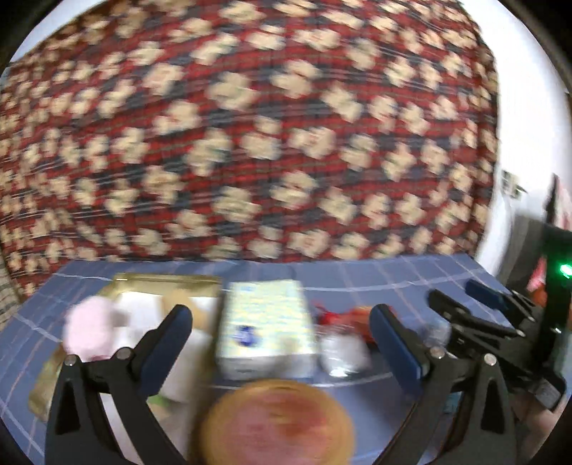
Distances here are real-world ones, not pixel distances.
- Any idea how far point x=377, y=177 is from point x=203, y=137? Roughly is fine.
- 35 cm
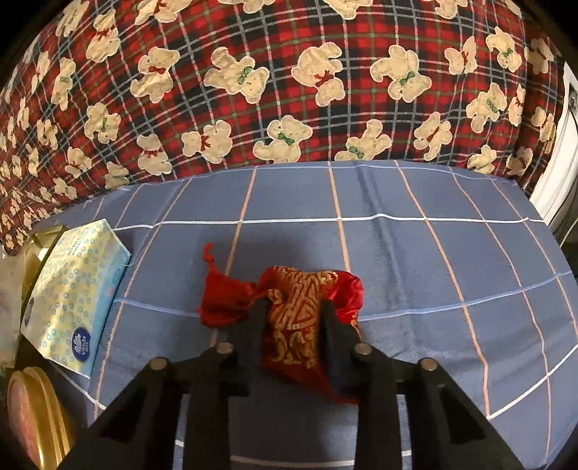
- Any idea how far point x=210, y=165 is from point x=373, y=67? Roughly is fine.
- 24 cm
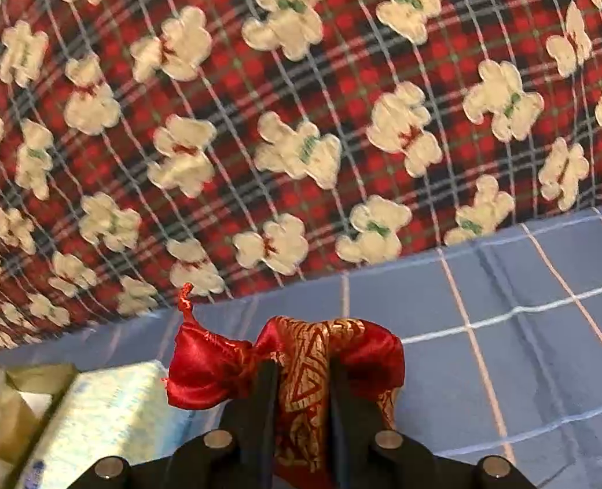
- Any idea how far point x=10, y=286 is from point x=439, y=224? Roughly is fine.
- 54 cm
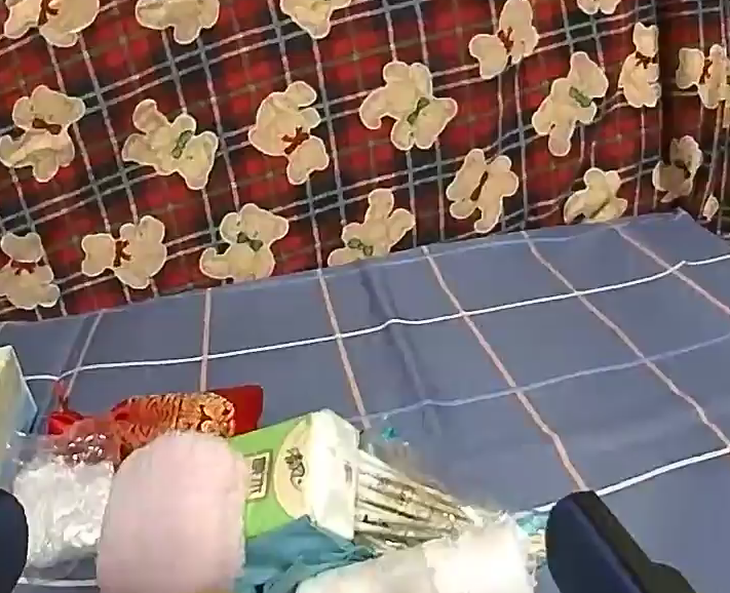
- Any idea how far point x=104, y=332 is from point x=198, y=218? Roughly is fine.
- 12 cm
